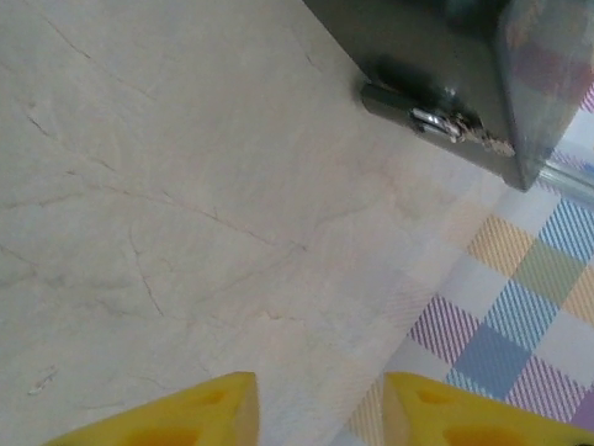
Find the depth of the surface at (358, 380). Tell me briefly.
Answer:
Close to 63 cm.
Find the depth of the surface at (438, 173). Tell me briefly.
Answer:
Close to 44 cm.
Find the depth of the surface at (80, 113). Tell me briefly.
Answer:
Close to 14 cm.
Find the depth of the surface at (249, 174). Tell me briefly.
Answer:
Close to 22 cm.
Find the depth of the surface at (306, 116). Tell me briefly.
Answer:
Close to 23 cm.
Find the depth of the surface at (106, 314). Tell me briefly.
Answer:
Close to 19 cm.
